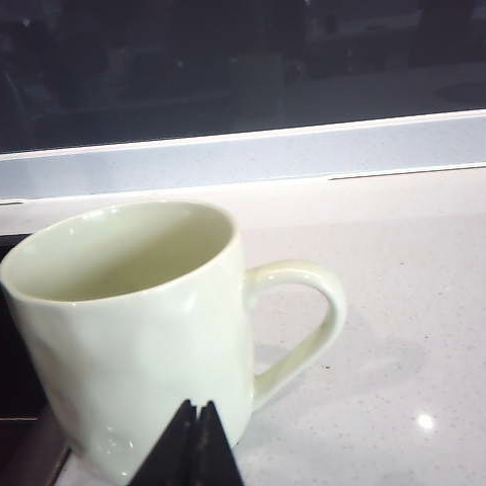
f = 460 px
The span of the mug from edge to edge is 10.6 centimetres.
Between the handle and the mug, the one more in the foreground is the mug.
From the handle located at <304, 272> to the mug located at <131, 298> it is 6.4 centimetres.
